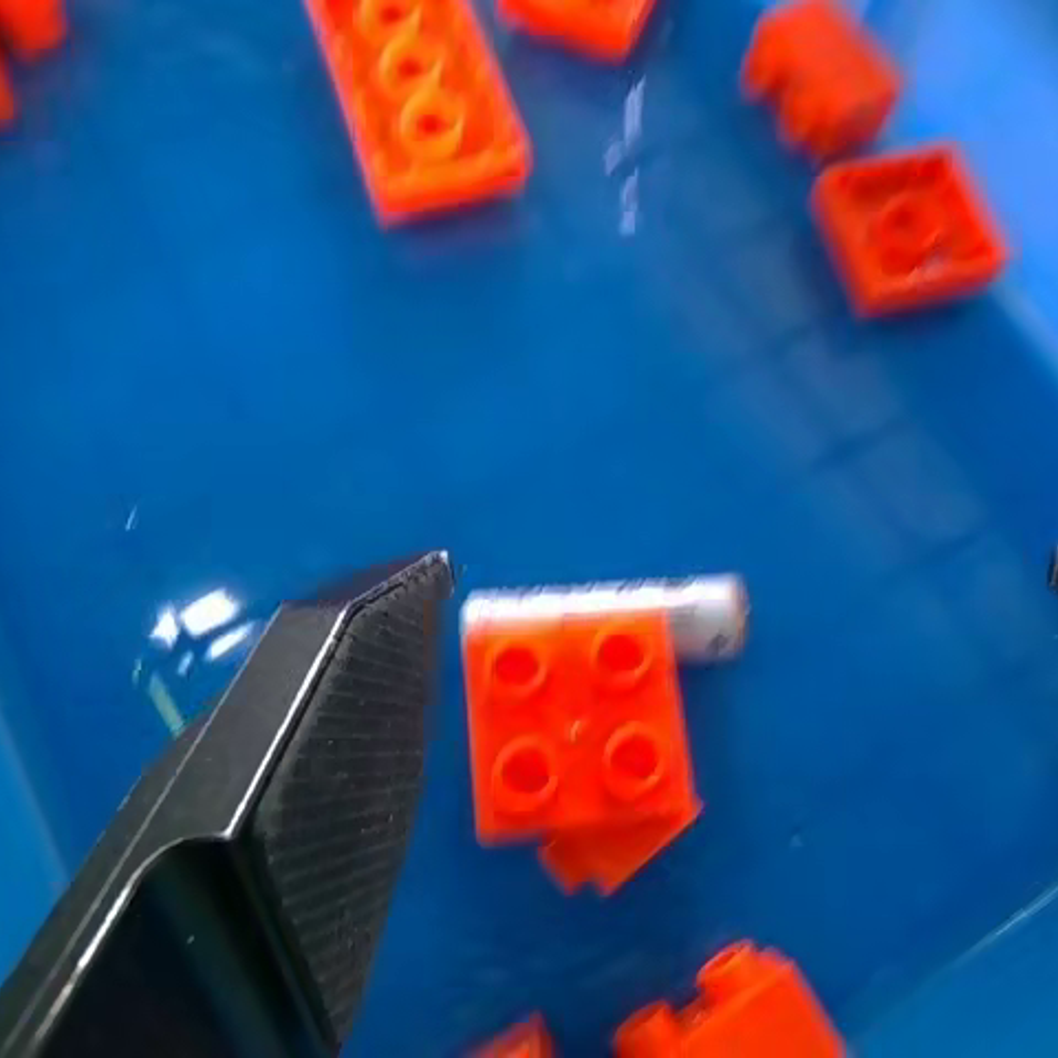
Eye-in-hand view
Ignore everything else; how wide is the small orange brick? Use inches.
1.2 inches

What is the depth value of the small orange brick? Use inches.
5.0 inches

